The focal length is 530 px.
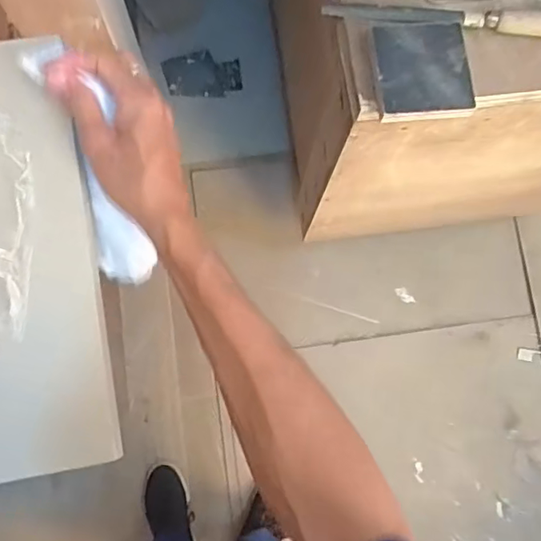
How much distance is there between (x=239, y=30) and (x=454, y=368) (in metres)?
1.08

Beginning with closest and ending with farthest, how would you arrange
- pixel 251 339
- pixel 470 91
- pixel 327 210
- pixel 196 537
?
pixel 251 339
pixel 470 91
pixel 327 210
pixel 196 537

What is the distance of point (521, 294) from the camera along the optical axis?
139.0 centimetres

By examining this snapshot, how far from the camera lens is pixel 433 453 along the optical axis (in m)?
1.34

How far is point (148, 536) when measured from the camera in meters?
1.27

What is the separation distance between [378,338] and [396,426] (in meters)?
0.23

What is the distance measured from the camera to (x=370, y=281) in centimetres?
138.1

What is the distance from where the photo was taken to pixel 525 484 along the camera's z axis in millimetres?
1310

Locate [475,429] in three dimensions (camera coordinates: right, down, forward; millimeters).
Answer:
(517, 400, 1329)

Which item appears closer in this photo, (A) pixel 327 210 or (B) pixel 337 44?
(B) pixel 337 44

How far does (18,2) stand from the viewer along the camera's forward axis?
0.76m

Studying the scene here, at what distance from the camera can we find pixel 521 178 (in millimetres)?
1050

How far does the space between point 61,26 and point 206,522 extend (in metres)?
1.10

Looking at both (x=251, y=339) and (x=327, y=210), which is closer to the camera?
(x=251, y=339)

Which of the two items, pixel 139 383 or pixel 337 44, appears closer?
pixel 337 44

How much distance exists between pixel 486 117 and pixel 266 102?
912 mm

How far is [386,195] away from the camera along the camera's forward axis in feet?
3.36

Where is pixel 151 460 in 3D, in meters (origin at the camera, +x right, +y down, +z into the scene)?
(-0.295, 0.472, 1.321)

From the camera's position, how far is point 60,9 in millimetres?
757

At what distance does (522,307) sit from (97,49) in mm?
1169

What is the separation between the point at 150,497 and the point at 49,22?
3.437 feet

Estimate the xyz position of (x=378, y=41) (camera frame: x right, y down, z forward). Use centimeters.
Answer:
(12.8, -27.2, 63.2)

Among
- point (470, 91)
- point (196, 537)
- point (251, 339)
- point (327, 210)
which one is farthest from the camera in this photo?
point (196, 537)
